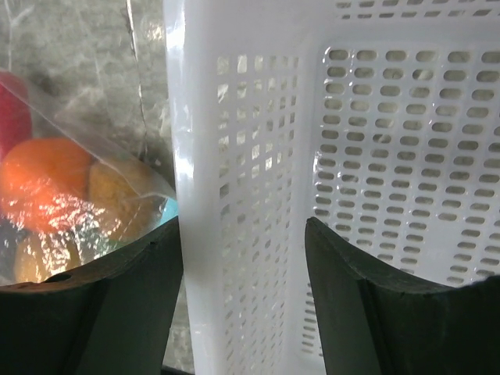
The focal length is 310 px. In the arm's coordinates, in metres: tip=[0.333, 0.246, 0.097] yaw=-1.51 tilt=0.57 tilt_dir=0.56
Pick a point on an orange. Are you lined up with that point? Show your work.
Orange: pixel (44, 172)
Spot straight below the gripper: (252, 214)
Gap right in the picture ≈ -0.157 m
Gap up in the picture ≈ 0.004 m
Picture right, in the arm's axes = (cos(yaw), sin(yaw)) = (cos(-1.51), sin(-1.51)) = (0.061, -0.998)
Picture up, in the arm's axes = (-sin(yaw), cos(yaw)) = (0.998, 0.061)
Move = gap right × picture right + gap up × picture up = -0.157 × (0.061, -0.998) + 0.004 × (0.998, 0.061) = (-0.006, 0.157) m
Target = tip + move = (0.333, 0.246) + (-0.006, 0.157) = (0.327, 0.403) m
Length of the move = √((-0.006)² + 0.157²) = 0.157 m
Lined up (within 0.02 m)? 0.157 ≥ 0.02, so no
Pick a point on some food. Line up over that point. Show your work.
Food: pixel (42, 255)
Spot straight below the gripper: (252, 214)
Gap right in the picture ≈ -0.173 m
Gap up in the picture ≈ -0.064 m
Picture right, in the arm's axes = (cos(yaw), sin(yaw)) = (cos(-1.51), sin(-1.51)) = (0.061, -0.998)
Picture up, in the arm's axes = (-sin(yaw), cos(yaw)) = (0.998, 0.061)
Move = gap right × picture right + gap up × picture up = -0.173 × (0.061, -0.998) + (-0.064) × (0.998, 0.061) = (-0.074, 0.169) m
Target = tip + move = (0.333, 0.246) + (-0.074, 0.169) = (0.259, 0.415) m
Length of the move = √((-0.074)² + 0.169²) = 0.184 m
Lined up before the move (within 0.02 m)? 0.184 ≥ 0.02, so no
